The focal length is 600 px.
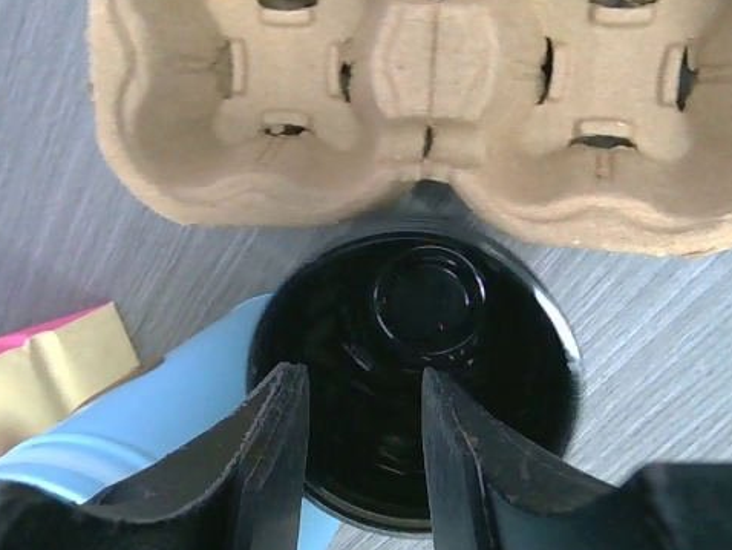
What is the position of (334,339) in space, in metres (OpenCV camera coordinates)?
(-0.010, 0.021, 0.194)

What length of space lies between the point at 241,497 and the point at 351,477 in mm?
113

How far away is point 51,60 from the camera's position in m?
0.302

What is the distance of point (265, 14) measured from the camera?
8.67 inches

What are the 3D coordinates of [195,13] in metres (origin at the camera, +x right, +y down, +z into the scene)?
(-0.059, -0.091, 0.212)

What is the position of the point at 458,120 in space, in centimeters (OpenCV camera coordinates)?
(2.9, -4.7, 18.7)

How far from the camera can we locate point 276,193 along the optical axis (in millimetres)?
197

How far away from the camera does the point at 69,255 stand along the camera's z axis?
1.095 feet

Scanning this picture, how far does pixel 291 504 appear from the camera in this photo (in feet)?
0.378

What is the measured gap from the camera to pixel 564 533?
4.4cm

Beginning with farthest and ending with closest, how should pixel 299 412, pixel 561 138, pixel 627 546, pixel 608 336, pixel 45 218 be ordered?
pixel 45 218 > pixel 608 336 > pixel 561 138 > pixel 299 412 > pixel 627 546

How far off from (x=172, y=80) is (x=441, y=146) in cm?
9.3

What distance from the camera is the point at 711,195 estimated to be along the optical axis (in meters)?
0.175

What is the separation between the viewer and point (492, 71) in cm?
17.9

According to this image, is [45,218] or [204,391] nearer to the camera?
[204,391]

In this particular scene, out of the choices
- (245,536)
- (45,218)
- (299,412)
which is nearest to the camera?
(245,536)

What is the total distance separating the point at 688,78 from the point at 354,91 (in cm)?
11.0

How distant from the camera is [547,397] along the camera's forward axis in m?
0.162

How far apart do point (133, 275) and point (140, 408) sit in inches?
5.78

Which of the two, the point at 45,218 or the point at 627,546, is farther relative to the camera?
the point at 45,218

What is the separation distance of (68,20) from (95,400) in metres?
0.192

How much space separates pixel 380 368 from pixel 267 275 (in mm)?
114

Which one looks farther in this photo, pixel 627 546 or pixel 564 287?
pixel 564 287
